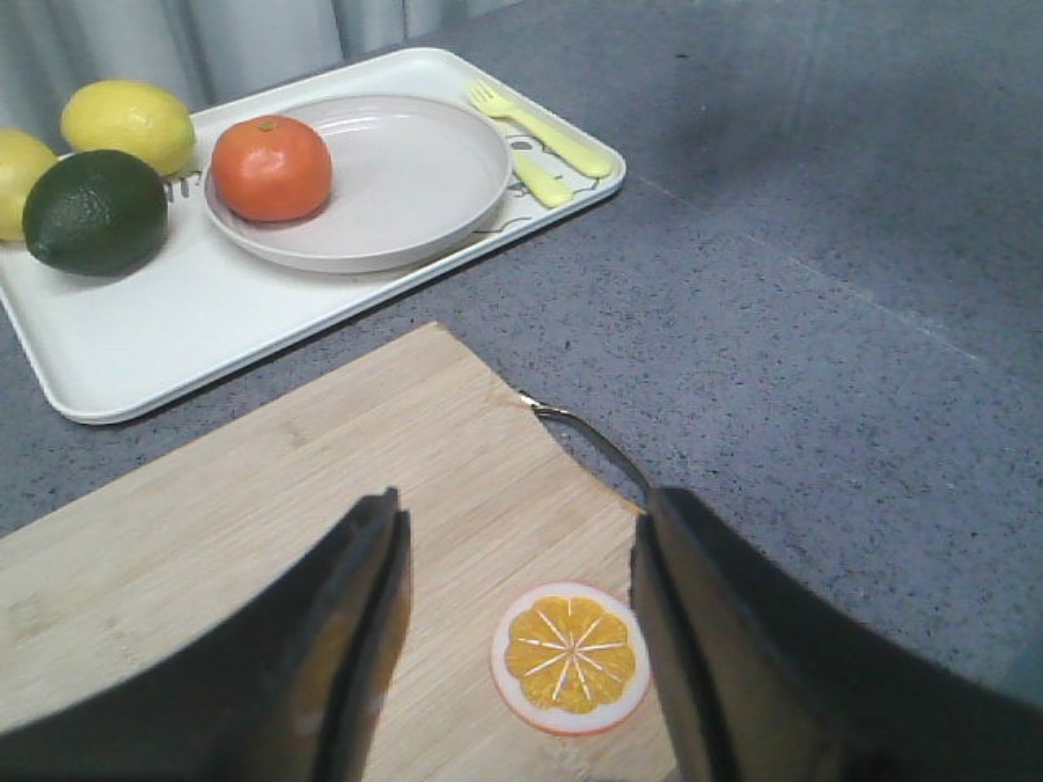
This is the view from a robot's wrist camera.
To look directly at the wooden cutting board located at (139, 566), should a person facing the camera head-on turn right or left? Answer: Right.
With the gripper at the image centre, which of its sides is more likely to bump the orange located at (269, 162), left or right? Answer: Left.
